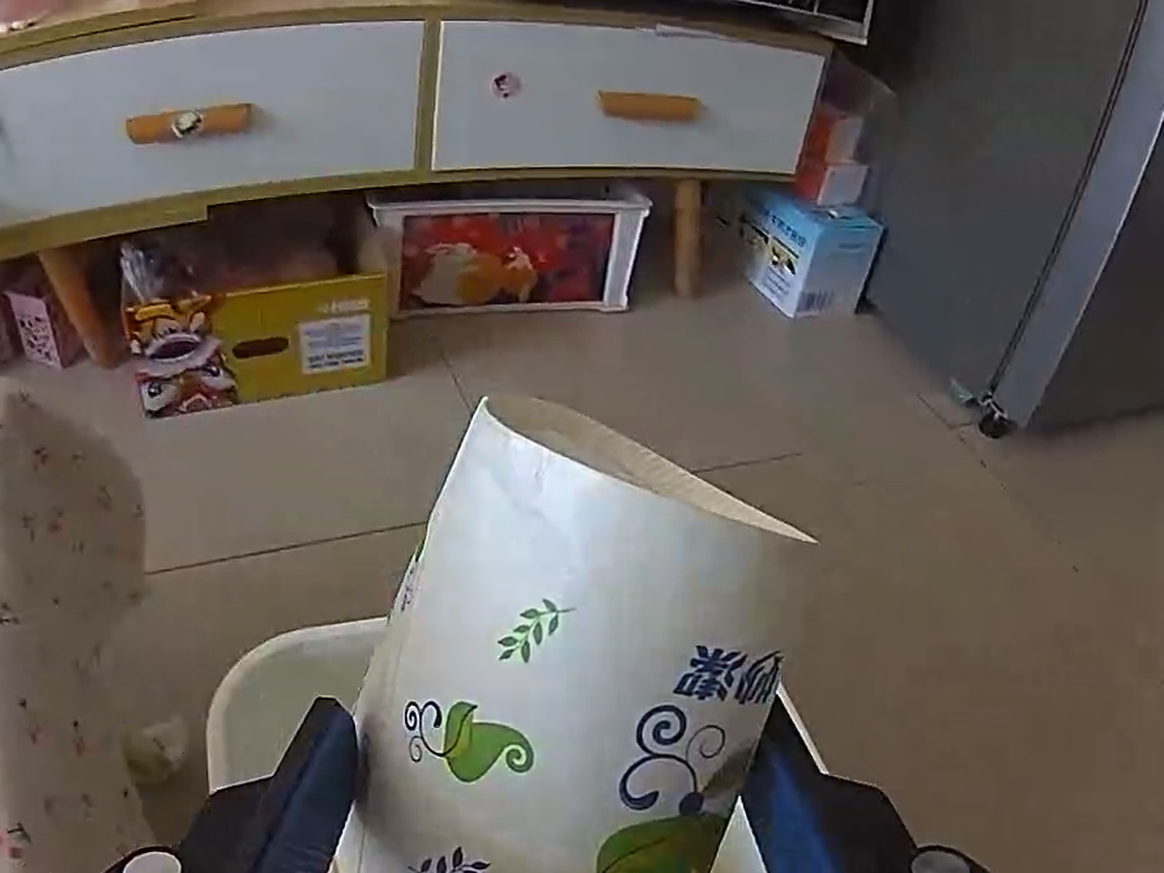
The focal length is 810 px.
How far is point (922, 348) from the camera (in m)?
1.035
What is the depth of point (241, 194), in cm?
73.2
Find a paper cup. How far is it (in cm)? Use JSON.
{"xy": [576, 668], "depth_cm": 9.1}
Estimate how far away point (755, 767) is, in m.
0.105
